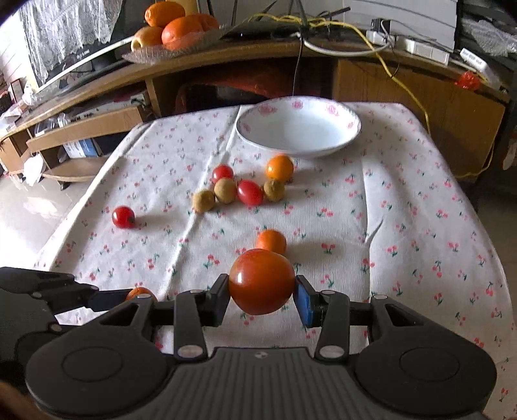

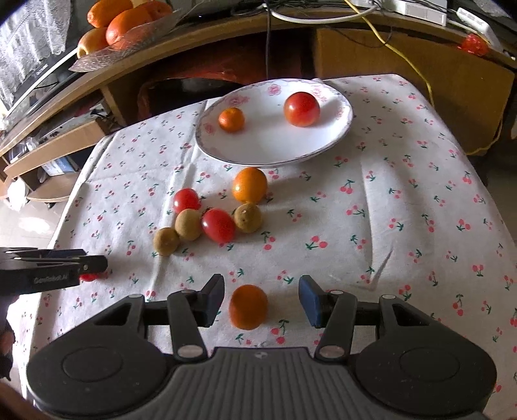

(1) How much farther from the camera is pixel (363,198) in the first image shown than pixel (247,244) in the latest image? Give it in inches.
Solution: 2.0 in
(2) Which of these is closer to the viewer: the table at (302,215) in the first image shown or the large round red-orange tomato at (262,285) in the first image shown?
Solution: The large round red-orange tomato
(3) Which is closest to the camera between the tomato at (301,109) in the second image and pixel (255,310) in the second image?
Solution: Pixel (255,310) in the second image
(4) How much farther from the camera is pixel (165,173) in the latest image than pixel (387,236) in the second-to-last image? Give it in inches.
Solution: 2.6 in
